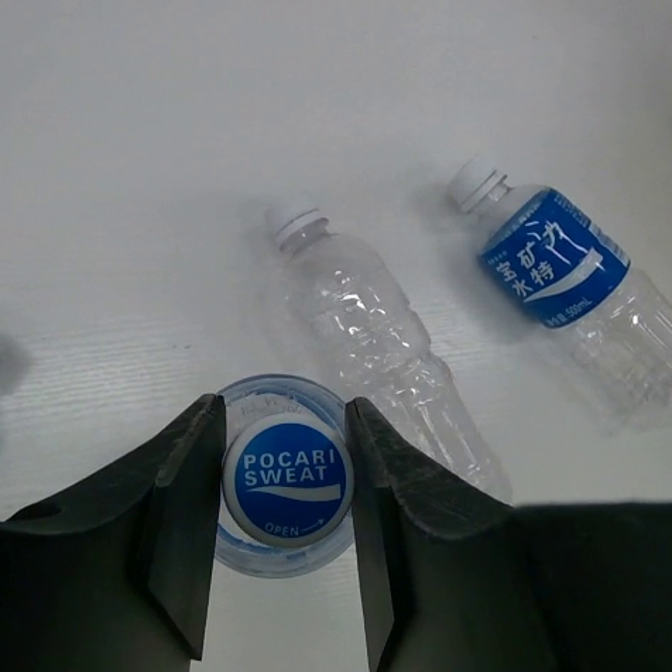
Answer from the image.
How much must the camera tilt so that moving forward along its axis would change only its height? Roughly 19 deg.
